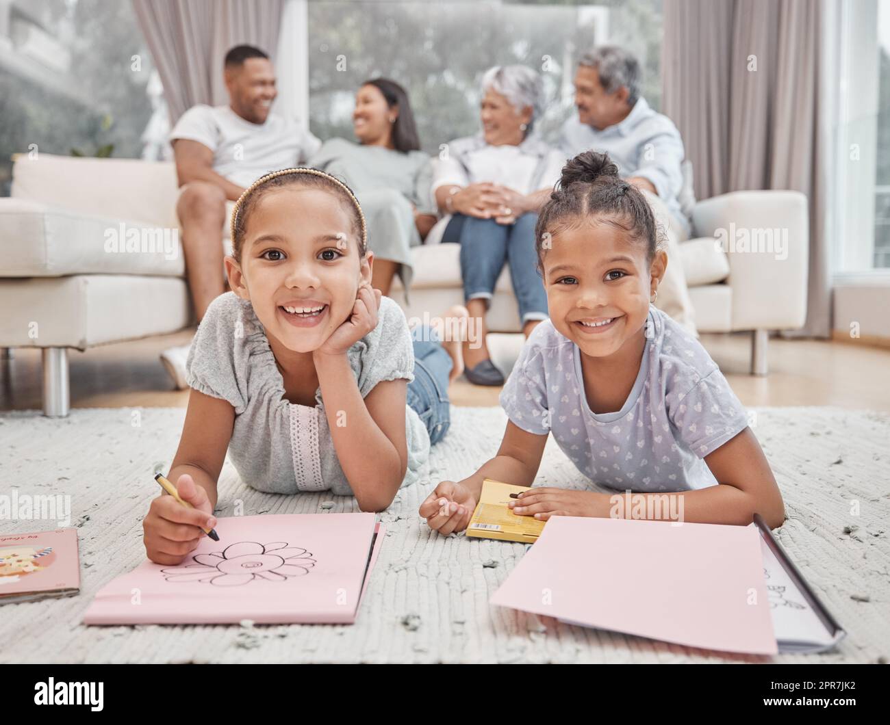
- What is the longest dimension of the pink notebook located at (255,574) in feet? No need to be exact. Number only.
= 1
